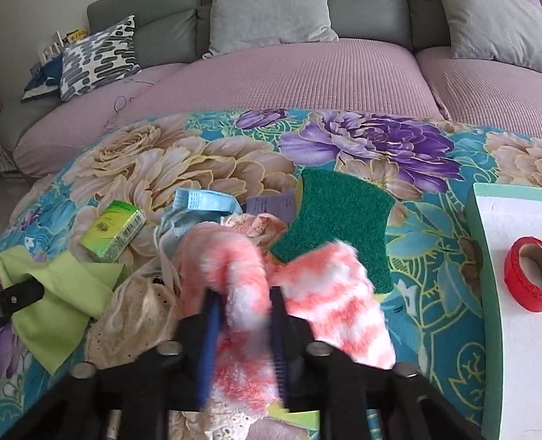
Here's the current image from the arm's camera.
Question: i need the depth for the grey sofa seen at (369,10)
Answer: Around 670 millimeters.

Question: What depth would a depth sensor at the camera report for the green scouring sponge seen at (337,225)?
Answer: Somewhere near 175 millimeters.

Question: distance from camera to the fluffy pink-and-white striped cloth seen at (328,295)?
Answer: Looks like 121 millimeters.

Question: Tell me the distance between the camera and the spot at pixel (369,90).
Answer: Approximately 413 millimeters.

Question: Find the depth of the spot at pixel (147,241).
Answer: Maybe 251 millimeters.

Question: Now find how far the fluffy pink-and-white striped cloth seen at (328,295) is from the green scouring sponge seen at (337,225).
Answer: Around 64 millimeters, point to point.

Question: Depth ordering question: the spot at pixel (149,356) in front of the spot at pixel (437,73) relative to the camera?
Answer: Yes

